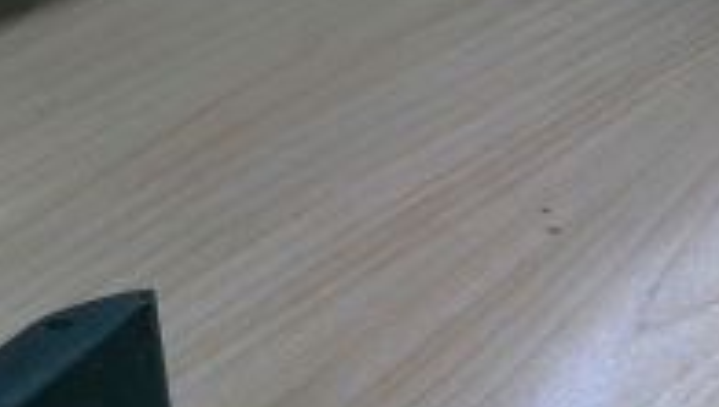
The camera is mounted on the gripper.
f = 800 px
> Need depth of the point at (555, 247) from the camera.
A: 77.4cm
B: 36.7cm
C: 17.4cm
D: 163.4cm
C
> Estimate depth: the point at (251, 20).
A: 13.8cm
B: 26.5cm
B
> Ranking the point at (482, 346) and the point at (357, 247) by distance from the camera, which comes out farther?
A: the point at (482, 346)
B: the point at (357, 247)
B
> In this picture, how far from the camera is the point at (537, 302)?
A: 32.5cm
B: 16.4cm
B
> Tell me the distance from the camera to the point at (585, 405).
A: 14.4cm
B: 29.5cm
A
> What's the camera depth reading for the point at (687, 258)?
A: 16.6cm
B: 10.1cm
A
